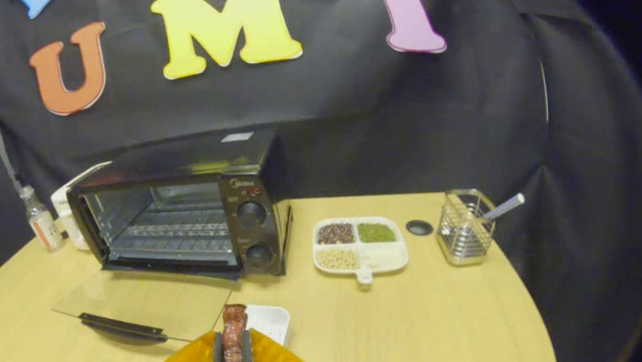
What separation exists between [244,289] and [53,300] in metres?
0.370

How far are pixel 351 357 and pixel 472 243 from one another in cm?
28.6

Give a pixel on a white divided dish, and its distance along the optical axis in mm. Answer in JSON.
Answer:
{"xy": [361, 247], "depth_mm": 466}

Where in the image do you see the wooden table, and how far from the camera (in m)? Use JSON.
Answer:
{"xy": [428, 339], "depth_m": 0.298}

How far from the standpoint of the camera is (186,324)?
32.0 cm

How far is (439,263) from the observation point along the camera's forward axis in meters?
0.437

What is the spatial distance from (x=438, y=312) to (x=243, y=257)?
0.293 metres

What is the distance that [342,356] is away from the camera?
0.284 metres

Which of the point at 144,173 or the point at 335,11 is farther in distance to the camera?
the point at 335,11

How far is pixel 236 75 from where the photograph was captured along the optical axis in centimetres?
65.0

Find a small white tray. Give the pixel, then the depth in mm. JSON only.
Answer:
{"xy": [270, 323], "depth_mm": 295}

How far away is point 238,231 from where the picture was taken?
0.368 metres

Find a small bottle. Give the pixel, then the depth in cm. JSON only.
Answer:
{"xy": [40, 219], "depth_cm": 43.2}

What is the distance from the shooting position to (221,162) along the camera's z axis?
15.04 inches

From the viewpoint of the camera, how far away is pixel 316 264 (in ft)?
1.413

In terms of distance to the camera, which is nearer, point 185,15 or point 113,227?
point 113,227

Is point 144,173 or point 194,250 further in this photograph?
point 194,250

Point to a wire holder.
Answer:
[464, 229]

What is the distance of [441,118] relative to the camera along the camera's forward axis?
0.716 metres

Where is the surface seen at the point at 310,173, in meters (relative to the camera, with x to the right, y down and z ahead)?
(-0.025, -0.022, 0.746)

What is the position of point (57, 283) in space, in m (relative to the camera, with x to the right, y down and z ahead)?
(-0.492, 0.219, 0.359)

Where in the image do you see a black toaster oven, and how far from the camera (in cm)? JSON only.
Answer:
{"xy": [182, 217], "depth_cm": 52.6}

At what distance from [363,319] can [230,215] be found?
0.771ft
